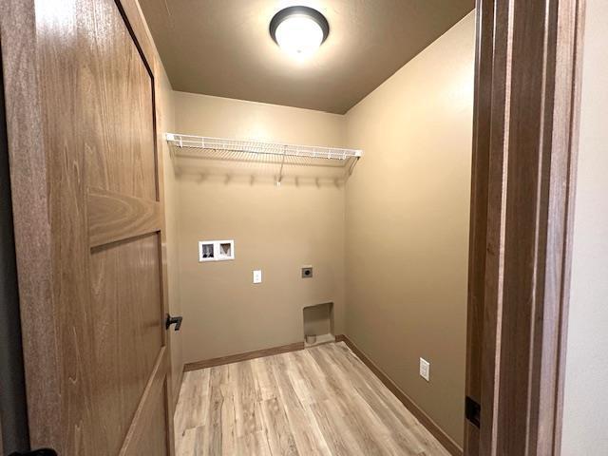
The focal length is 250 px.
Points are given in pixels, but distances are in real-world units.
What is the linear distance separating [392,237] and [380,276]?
1.20 ft

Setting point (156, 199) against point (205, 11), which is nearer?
point (156, 199)

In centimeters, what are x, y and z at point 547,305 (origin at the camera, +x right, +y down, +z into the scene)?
(45, 14, 46)

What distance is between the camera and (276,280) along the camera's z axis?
2361 mm

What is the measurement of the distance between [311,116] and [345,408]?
2455mm

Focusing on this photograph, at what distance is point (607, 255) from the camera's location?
0.56 meters

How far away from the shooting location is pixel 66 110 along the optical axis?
406 mm

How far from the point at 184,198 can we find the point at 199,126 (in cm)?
62

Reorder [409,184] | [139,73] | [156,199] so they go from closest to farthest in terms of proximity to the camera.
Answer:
1. [139,73]
2. [156,199]
3. [409,184]

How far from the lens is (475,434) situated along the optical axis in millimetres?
569

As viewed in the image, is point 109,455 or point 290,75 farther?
point 290,75

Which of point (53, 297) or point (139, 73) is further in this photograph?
point (139, 73)

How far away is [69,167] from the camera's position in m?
0.41

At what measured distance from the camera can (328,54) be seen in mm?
1570

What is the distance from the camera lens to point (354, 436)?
151 cm

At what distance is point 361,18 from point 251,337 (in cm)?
249

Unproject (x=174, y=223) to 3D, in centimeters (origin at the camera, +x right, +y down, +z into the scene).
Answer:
(-99, -3, 189)

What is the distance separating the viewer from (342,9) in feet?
4.03

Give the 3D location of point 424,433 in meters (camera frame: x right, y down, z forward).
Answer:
(0.75, 1.28, 1.54)

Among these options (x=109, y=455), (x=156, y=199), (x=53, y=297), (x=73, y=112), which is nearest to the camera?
(x=53, y=297)

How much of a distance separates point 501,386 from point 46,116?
92cm

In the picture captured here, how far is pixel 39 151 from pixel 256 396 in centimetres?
203

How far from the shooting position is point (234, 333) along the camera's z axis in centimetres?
226
